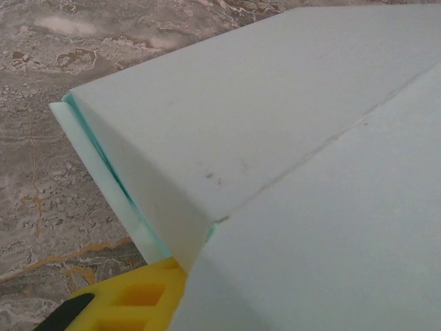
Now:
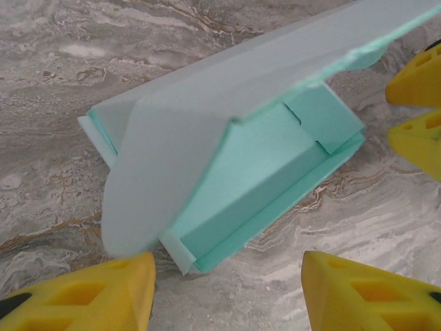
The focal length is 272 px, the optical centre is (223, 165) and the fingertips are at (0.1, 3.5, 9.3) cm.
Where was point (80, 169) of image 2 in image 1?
[62, 188]
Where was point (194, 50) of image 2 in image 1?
[208, 32]
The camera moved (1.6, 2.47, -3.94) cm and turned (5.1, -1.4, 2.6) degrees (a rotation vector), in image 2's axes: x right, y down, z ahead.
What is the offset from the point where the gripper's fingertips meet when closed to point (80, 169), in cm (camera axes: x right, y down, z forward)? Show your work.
In image 1: (62, 188)
Lens distortion: small
Corrected for the turn = (62, 188) rotated by (-5.1, 1.4, -2.6) degrees = (71, 219)
Disparity in y = 219 - 169 = 50 px
Pixels from centre = 219 - 165 = 54 px
Depth = (focal length · move down - pixels from centre · move ahead) / disparity = (272 · 2.47 - 54 · (-3.94)) / 50 = (671.84 - (-212.76)) / 50 = 884.6 / 50 = 17.7 cm
Right of the camera = (x - centre x) · depth / focal length = (80 - 223) · 17.7 / 272 = -9.3 cm
Down from the camera = (y - centre y) · depth / focal length = (169 - 165) · 17.7 / 272 = 0.3 cm
Offset = (right, down, depth) - fingertips = (-9.3, 0.3, 17.7) - (0.1, 3.5, 9.3) = (-9.4, -3.2, 8.4) cm
Would the fingertips close on that exact spot? no
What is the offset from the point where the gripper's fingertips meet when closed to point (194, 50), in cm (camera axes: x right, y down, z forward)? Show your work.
In image 1: (208, 32)
Lens distortion: small
Corrected for the turn = (208, 32) rotated by (-5.1, 1.4, -2.6) degrees = (210, 62)
Disparity in x = 210 - 194 = 16 px
Pixels from centre = 210 - 223 = -13 px
Depth = (focal length · move right - pixels from centre · move ahead) / disparity = (272 · 1.6 - (-13) · (-3.94)) / 16 = (435.2 - 51.22) / 16 = 383.98 / 16 = 24.0 cm
Right of the camera ≈ -2.6 cm
Down from the camera ≈ -10.3 cm
Offset = (right, down, depth) - fingertips = (-2.6, -10.3, 24.0) - (0.1, 3.5, 9.3) = (-2.7, -13.8, 14.7) cm
Would the fingertips close on that exact spot? no
